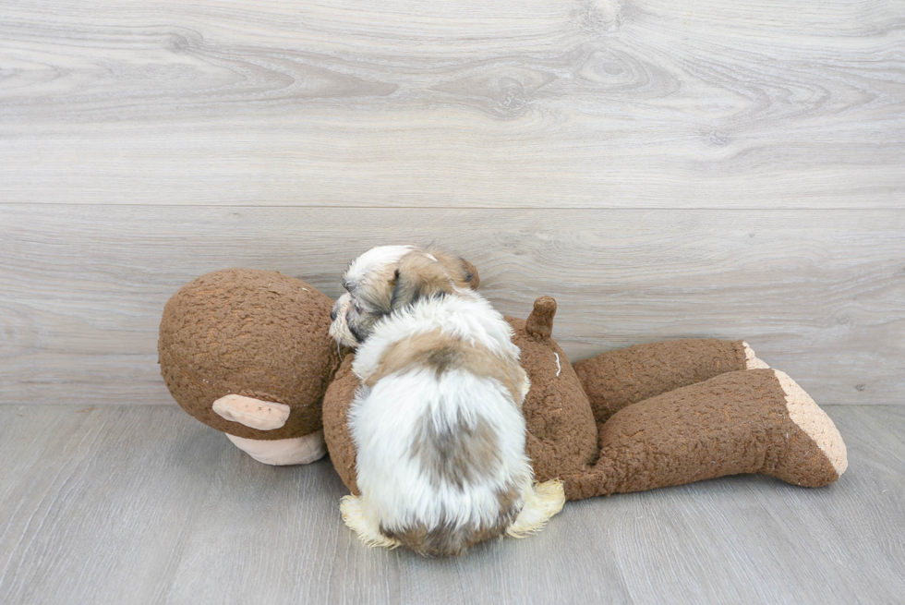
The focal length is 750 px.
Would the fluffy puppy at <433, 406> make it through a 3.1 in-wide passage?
no
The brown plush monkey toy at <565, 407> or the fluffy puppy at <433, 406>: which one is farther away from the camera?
the brown plush monkey toy
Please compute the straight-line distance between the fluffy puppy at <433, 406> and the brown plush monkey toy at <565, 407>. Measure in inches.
6.1 in
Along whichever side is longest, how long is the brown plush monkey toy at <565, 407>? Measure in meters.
0.610 m
